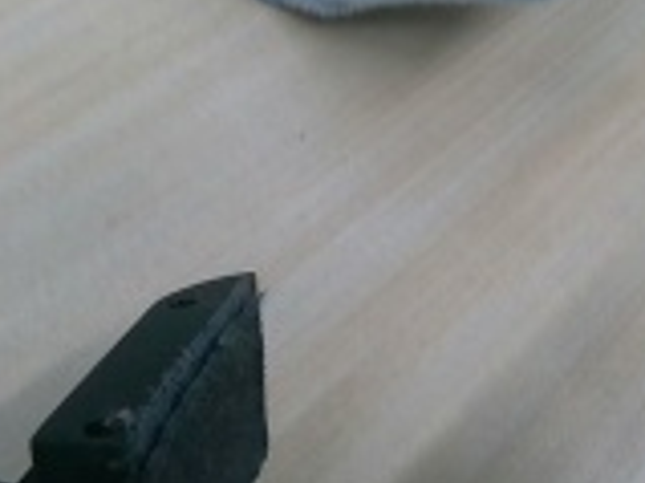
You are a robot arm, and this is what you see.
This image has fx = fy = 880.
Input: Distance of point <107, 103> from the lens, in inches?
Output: 5.8
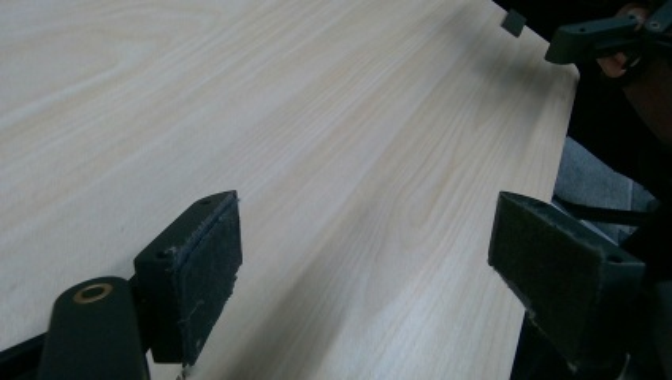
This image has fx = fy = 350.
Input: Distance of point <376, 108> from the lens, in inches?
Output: 8.3
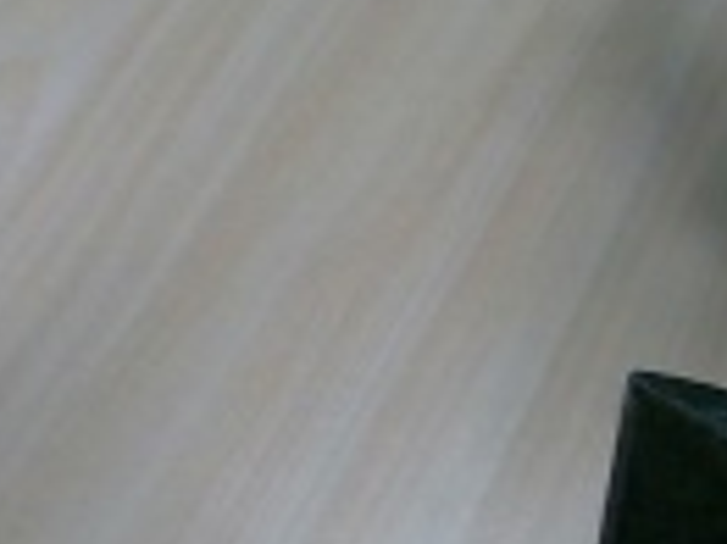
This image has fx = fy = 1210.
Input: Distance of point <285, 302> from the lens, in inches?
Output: 10.4
